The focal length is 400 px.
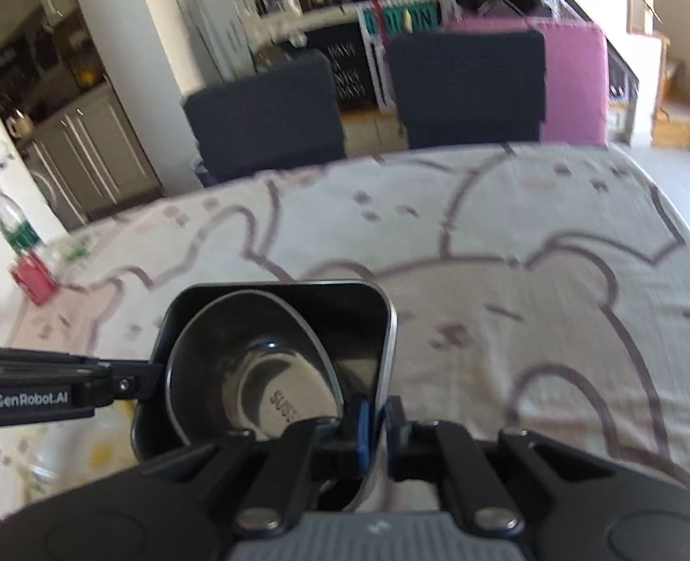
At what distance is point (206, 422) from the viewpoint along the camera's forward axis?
189 mm

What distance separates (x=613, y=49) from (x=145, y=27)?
94.57 inches

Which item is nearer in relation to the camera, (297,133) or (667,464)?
(667,464)

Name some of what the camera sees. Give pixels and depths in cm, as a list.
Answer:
- red box (34, 281): 54.8 cm

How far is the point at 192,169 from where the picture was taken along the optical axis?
2279mm

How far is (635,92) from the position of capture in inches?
61.21

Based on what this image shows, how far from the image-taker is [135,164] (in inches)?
90.21

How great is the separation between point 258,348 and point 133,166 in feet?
8.615

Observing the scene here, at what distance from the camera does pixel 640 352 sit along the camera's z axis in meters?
0.273

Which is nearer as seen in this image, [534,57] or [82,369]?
[82,369]

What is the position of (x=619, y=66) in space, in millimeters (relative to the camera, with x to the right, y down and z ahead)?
(1374, -1151, 1481)

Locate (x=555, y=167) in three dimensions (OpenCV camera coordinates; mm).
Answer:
(286, -161, 481)

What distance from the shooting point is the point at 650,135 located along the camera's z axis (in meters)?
1.697

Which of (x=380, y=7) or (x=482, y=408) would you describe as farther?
(x=380, y=7)

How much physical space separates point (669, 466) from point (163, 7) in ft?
8.339

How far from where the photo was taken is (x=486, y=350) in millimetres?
321

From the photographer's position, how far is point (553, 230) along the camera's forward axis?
0.400m

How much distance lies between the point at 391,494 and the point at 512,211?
33.8 cm
